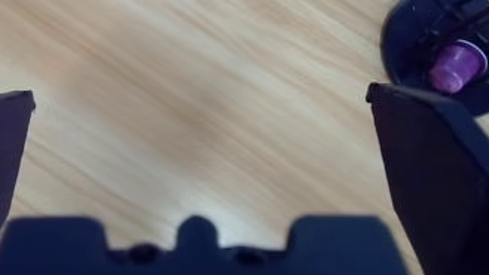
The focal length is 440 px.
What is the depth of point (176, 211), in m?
0.311
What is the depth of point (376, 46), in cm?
34.9
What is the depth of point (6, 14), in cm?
32.2
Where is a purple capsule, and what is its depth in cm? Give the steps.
Pixel: (454, 60)
Edges: (442, 48), (469, 84)
Span in the image = sqrt((469 - 442)^2 + (84 - 48)^2) = 45 px
Actual span ≈ 3.2 cm
Distance from the camera = focal length * actual span / span in the image = 440 * 3.2 / 45 = 31.3 cm
